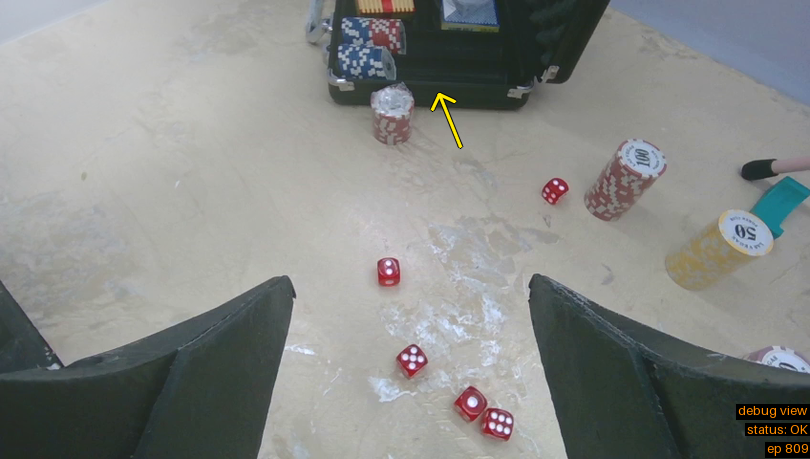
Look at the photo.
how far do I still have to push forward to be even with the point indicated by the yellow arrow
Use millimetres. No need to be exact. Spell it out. three hundred ten millimetres
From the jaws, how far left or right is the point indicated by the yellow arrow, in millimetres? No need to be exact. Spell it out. right: thirty millimetres
